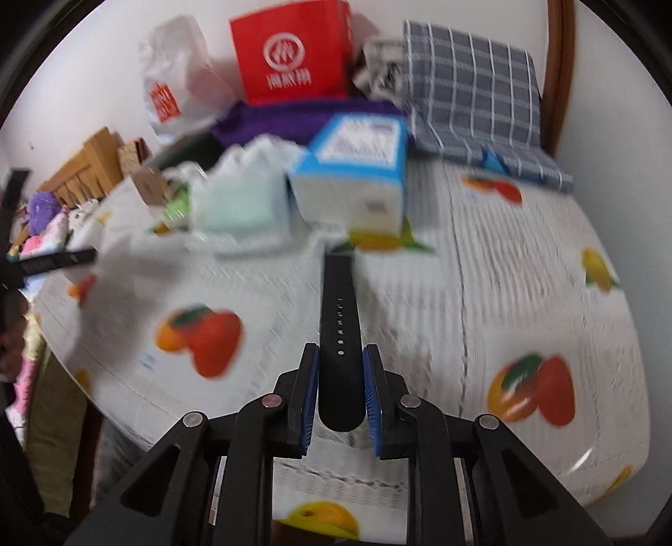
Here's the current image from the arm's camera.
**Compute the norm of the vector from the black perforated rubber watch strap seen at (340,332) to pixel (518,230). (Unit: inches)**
8.7in

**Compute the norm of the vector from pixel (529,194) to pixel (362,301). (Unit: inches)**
11.0in

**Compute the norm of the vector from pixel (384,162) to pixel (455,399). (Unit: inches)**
7.1in

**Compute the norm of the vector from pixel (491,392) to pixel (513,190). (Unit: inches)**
10.2in

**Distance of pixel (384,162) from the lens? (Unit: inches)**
7.5in

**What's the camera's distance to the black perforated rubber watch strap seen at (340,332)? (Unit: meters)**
0.129m

